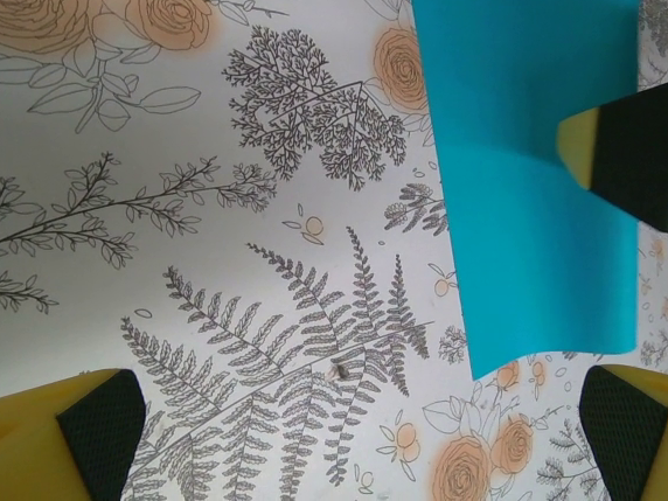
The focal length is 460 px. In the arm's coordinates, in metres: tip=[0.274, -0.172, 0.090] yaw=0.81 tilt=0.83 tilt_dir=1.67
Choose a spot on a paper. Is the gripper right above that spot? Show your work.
Paper: at (527, 48)
Where the gripper would land: (231, 347)
Gap right in the picture ~ 0.136 m
Gap up in the picture ~ 0.137 m
Picture right, in the arm's axes = (cos(yaw), sin(yaw)) = (cos(0.81), sin(0.81)) = (0.689, 0.724)
Picture up, in the arm's axes = (-sin(yaw), cos(yaw)) = (-0.724, 0.689)
Move = gap right * picture right + gap up * picture up = 0.136 * (0.689, 0.724) + 0.137 * (-0.724, 0.689) = (-0.005, 0.193) m
Goal = tip + move = (0.274, -0.172) + (-0.005, 0.193) = (0.269, 0.021) m
Distance to move = sqrt((-0.005)**2 + 0.193**2) = 0.193 m
Lined up (within 0.02 m)? 0.193 >= 0.02, so no
